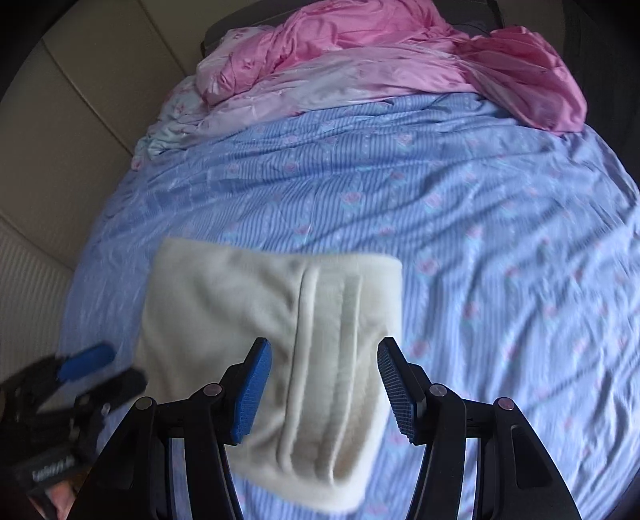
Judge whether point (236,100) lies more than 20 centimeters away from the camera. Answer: yes
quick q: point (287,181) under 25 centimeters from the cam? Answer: no
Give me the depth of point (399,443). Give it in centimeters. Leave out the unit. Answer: 18.0
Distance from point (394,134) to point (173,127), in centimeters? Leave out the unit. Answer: 71.9
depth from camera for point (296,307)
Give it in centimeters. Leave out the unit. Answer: 18.9
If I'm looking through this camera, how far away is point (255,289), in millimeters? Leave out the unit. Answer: 209
